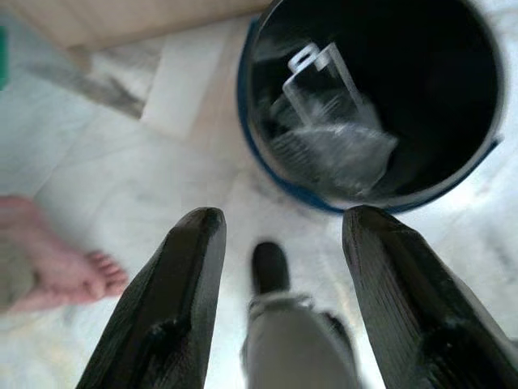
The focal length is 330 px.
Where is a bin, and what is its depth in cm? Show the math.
Position in the image: (247, 106)
Endpoints: (238, 106), (503, 106)
Size in the image = 503 - 238 = 265 px
Real size ≈ 29.6 cm
Depth = focal length × real size / size in the image = 330 × 29.6 / 265 = 36.9 cm
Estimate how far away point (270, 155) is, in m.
0.390
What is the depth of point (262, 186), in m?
0.639
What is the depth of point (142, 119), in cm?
67.6
